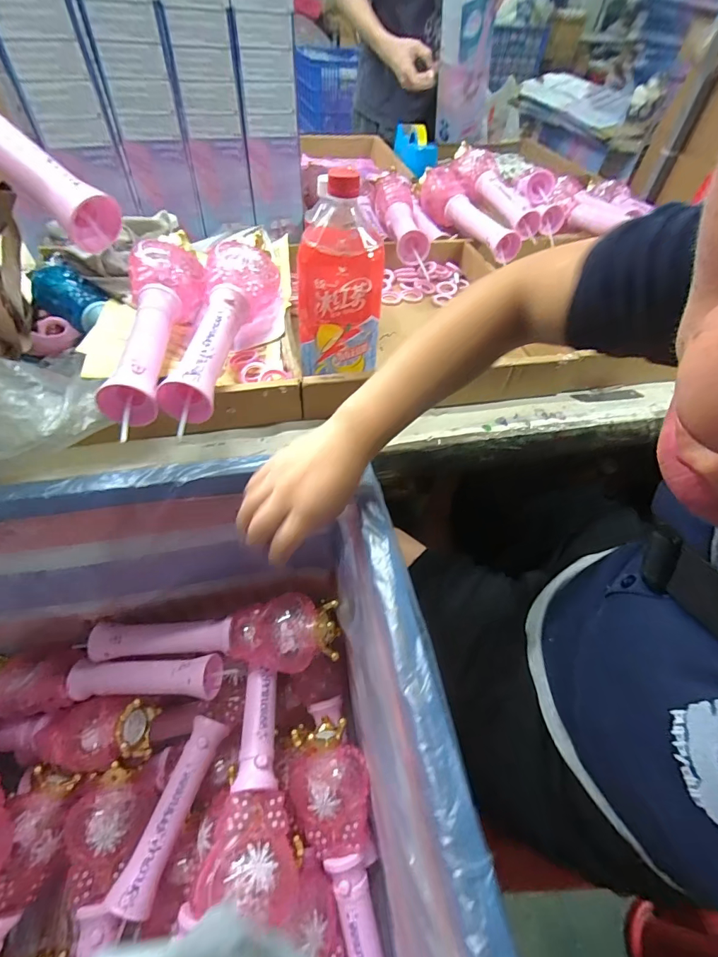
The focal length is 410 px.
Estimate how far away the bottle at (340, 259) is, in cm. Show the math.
Endpoints: (339, 166), (339, 375)
True size ≈ 22.7 cm
Apparent size = 375 − 166 = 209 px
Distance = focal length × true size / apparent size = 410 × 22.7 / 209 = 44.5 cm
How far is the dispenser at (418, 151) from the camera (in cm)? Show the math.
Endpoints: (416, 124), (416, 178)
True size ≈ 13.8 cm
Apparent size = 178 − 124 = 54 px
Distance = focal length × true size / apparent size = 410 × 13.8 / 54 = 104.8 cm
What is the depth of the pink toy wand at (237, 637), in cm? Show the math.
Endpoints: (88, 635), (338, 633)
True size ≈ 31.2 cm
Apparent size = √((338 − 88)² + (635 − 633)²) = 250 px
Distance = focal length × true size / apparent size = 410 × 31.2 / 250 = 51.2 cm
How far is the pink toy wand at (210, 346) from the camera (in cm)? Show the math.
Endpoints: (251, 244), (178, 436)
True size ≈ 23.6 cm
Apparent size = √((251 − 178)² + (436 − 244)²) = 205 px
Distance = focal length × true size / apparent size = 410 × 23.6 / 205 = 47.2 cm
